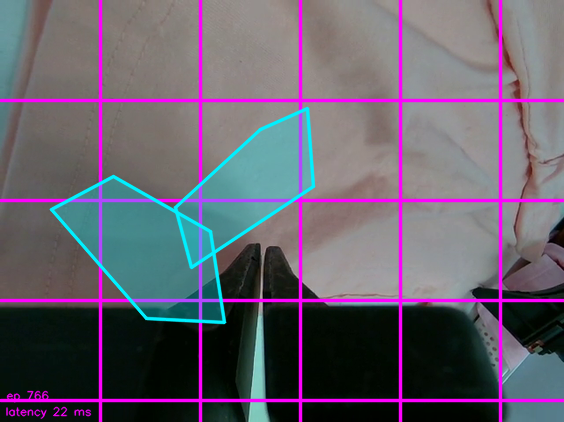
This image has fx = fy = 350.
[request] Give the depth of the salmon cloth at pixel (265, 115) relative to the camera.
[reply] 137mm
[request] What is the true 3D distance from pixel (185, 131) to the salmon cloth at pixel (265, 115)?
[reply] 33mm
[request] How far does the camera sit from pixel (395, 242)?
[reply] 266mm
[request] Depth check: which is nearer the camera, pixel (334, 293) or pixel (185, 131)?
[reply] pixel (185, 131)
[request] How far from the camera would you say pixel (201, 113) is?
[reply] 122mm
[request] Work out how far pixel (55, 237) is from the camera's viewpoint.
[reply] 117mm
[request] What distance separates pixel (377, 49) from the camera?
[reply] 146mm
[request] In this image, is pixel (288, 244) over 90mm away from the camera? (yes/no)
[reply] yes
